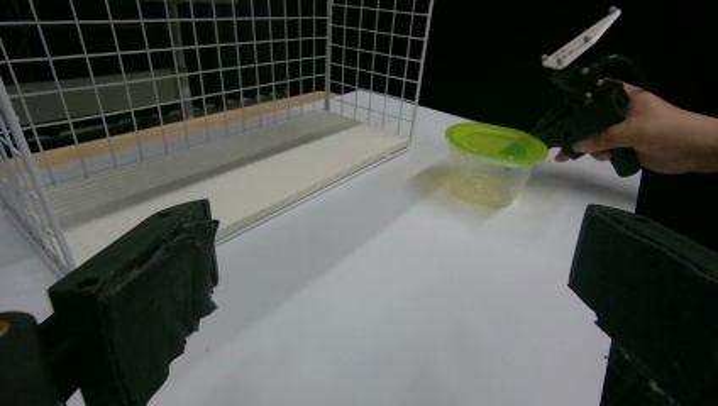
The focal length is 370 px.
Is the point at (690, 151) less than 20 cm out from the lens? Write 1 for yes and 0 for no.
0
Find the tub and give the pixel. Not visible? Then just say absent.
(491, 156)
